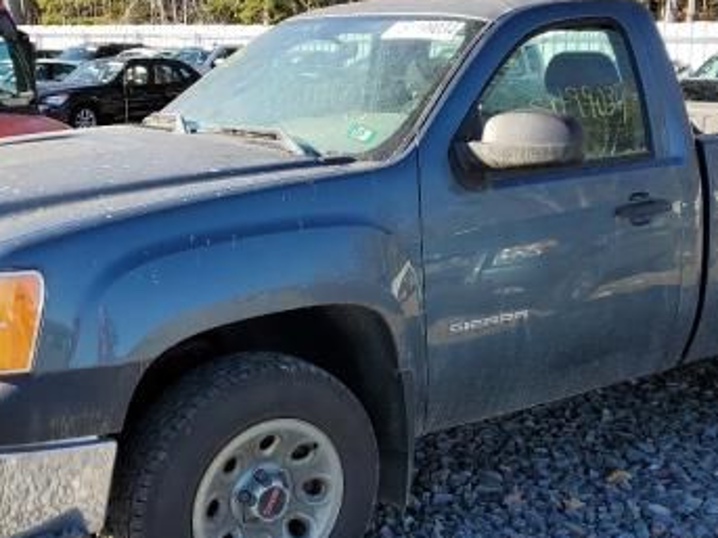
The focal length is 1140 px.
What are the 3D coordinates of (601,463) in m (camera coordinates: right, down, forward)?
(1.04, 0.83, 4.85)

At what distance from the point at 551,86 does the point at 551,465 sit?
163 centimetres

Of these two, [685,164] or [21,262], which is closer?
[21,262]

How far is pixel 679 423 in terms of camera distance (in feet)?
17.5

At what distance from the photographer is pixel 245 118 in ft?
14.1

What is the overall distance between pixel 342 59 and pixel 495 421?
1.93 metres

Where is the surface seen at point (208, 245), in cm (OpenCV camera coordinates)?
(-42, -6, 318)

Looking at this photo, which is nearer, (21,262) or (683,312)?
(21,262)

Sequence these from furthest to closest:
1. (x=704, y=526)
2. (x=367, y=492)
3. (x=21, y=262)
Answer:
(x=704, y=526) > (x=367, y=492) > (x=21, y=262)

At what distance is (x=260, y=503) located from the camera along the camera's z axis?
3396mm

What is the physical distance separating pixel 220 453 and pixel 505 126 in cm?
137

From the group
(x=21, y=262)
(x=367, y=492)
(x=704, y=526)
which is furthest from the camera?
(x=704, y=526)

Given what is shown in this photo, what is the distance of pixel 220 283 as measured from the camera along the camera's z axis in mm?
3178

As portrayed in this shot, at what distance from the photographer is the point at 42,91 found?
18.0 m

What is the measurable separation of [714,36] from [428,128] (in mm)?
18306

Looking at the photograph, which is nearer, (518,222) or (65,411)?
(65,411)

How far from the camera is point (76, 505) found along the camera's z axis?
3.02 meters

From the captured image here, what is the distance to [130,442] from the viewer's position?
127 inches

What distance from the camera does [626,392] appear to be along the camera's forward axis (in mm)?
5764

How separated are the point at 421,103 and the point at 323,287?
2.72 ft

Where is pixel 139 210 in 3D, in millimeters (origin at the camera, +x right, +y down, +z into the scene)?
(-606, -161, 3165)

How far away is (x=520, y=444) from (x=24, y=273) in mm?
2747

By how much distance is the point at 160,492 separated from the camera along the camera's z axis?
315cm
